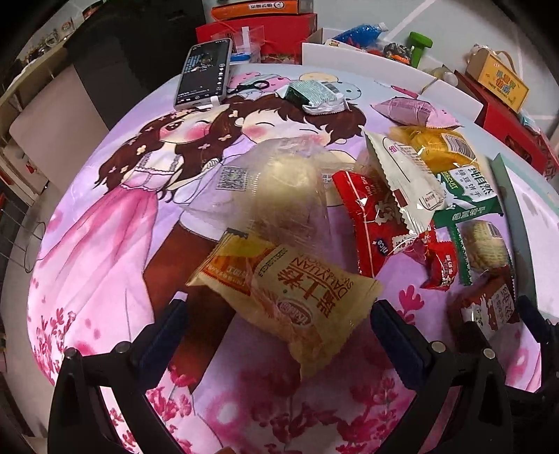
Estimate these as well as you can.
<question>please estimate depth for the surface at (x=352, y=182)</question>
<answer>12.8 centimetres</answer>
<question>Answer this for the image: the surface at (x=206, y=346) closer to the camera than the surface at (x=407, y=181)? Answer yes or no.</question>
<answer>no</answer>
<question>Report the depth value at the surface at (x=168, y=219).</question>
<answer>16.2 centimetres</answer>
<question>From where this photo was taken, how far away is the surface at (x=387, y=213)?</question>
<answer>11.6 centimetres</answer>
<question>From where this photo was taken, how far away is the surface at (x=409, y=301)?</question>
<answer>12.5 centimetres</answer>
<question>The surface at (x=416, y=180): more than 5.6 centimetres from the lens or not? Answer yes or no.</question>
<answer>yes</answer>
